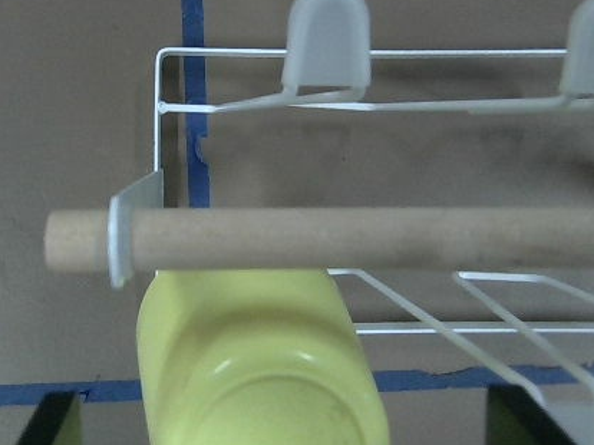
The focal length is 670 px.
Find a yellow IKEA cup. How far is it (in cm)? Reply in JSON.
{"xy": [263, 406], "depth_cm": 15.6}
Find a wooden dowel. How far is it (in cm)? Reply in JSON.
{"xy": [289, 237], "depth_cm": 14.3}
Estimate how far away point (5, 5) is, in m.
0.310
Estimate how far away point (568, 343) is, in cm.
31.9
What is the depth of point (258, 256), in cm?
14.3
